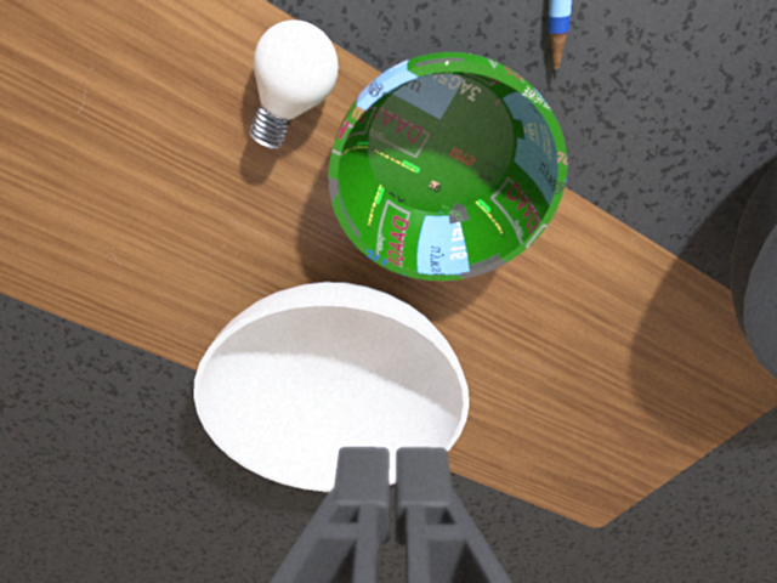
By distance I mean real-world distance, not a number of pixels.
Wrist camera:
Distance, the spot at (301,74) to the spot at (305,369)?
208 mm
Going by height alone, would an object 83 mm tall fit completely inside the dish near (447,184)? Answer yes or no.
no
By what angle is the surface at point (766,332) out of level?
66°
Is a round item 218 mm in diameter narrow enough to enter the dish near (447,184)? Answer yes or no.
no
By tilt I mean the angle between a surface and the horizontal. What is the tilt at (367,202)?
65°
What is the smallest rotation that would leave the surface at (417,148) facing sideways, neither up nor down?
90°
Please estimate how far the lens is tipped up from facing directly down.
36°
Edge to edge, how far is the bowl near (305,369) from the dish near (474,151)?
19 mm
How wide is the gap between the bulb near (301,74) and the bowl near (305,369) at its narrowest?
74 mm
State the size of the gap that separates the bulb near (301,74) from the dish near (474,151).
12 mm
